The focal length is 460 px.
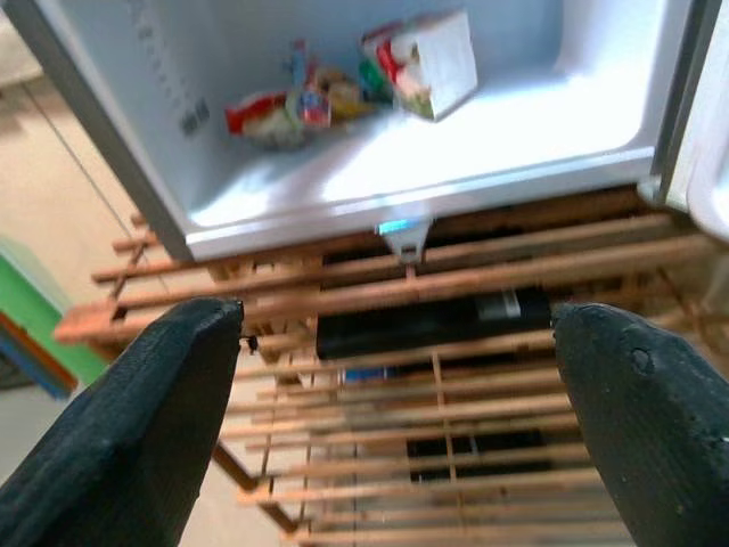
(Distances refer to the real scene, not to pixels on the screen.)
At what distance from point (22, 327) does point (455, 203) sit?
1062 mm

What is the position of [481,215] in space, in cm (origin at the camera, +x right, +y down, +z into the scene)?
(9.9, -4.4, 38.4)

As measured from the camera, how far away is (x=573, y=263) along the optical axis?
0.32 metres

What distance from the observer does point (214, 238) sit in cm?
39.0

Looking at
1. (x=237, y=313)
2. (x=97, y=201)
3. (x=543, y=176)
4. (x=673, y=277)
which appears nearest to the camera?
(x=237, y=313)

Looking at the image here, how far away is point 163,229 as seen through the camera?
1.279 ft

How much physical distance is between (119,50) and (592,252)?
37.4cm

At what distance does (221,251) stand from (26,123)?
624mm

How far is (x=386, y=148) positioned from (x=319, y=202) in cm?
8.2

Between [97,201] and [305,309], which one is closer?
[305,309]

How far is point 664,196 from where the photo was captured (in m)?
0.32

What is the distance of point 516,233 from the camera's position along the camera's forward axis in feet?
1.26

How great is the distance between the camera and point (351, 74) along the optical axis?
0.46 m

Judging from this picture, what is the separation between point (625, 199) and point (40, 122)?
2.875 feet

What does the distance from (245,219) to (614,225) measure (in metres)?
0.29

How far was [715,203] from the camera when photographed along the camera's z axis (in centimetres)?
24.9

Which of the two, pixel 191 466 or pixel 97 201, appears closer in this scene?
pixel 191 466

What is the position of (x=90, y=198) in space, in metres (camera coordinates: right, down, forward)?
(-0.518, -0.132, 0.868)

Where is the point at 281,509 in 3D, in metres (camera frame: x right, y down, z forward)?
(-0.127, 0.380, 0.716)

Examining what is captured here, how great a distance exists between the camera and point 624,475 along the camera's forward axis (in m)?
0.07

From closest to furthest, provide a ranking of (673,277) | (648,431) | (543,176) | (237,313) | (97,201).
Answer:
(648,431) → (237,313) → (543,176) → (673,277) → (97,201)

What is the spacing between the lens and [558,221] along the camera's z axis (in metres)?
0.38

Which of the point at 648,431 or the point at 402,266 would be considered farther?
the point at 402,266
